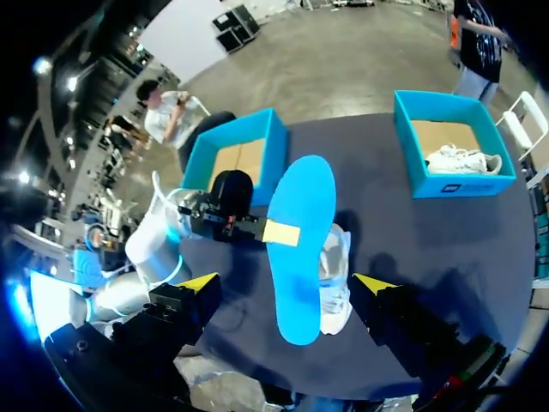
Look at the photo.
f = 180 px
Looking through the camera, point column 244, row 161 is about 69.4cm away.
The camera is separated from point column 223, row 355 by 49.6cm.
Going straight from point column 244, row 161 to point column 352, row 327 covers 69.0cm.
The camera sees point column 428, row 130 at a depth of 43.3cm.
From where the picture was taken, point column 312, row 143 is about 60.3cm away.
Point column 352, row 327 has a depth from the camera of 39.1cm.
